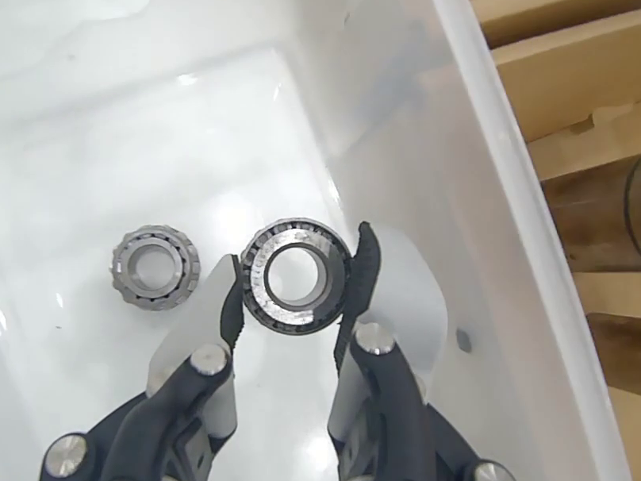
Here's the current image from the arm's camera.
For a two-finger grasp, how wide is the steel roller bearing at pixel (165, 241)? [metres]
That'd be about 0.036 m.
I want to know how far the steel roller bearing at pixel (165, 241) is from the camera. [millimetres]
I'd estimate 162 mm.
